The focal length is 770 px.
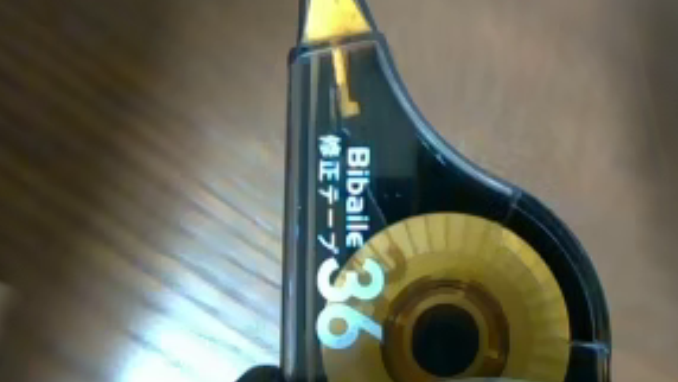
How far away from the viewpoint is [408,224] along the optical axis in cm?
8.3

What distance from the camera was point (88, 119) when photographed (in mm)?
224

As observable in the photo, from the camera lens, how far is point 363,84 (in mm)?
87

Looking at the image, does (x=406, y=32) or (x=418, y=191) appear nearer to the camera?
(x=418, y=191)

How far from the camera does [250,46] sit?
215 mm

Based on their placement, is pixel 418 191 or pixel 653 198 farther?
pixel 653 198

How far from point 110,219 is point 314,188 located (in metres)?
0.148

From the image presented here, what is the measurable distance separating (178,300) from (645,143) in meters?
0.131

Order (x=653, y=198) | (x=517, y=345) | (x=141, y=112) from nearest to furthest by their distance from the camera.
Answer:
1. (x=517, y=345)
2. (x=653, y=198)
3. (x=141, y=112)

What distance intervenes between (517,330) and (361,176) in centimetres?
2.4

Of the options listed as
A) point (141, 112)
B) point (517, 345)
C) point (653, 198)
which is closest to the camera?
point (517, 345)

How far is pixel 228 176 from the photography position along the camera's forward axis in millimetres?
215

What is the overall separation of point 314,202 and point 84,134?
0.155m

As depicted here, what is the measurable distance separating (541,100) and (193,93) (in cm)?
9.4

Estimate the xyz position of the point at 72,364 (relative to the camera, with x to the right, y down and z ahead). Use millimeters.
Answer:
(-69, 46, 223)

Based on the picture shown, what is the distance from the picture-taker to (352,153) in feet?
0.282

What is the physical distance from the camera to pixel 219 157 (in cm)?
21.6

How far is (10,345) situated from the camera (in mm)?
227

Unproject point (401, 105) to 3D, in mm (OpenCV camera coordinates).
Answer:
(7, -10, 87)

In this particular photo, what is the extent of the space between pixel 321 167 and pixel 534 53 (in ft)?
0.423

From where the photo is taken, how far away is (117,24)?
223mm

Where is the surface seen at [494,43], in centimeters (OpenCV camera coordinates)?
(4.2, -3.9, 20.0)
